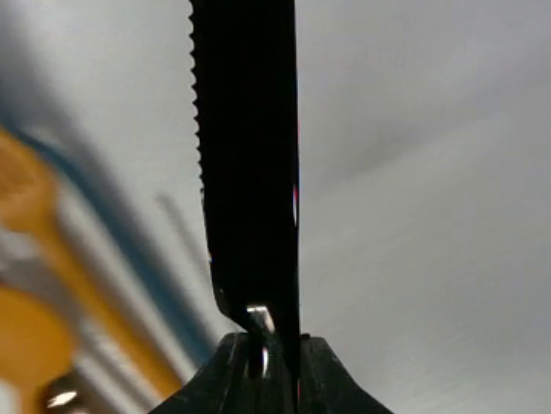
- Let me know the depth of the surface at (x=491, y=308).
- 21.4 centimetres.
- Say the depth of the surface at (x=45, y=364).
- 20.9 centimetres.
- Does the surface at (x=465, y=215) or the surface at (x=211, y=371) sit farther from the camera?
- The surface at (x=465, y=215).
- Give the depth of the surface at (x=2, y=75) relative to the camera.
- 18.8 centimetres.
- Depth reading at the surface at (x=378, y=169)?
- 19.9 centimetres.
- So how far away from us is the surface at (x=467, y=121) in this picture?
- 19.5 centimetres.
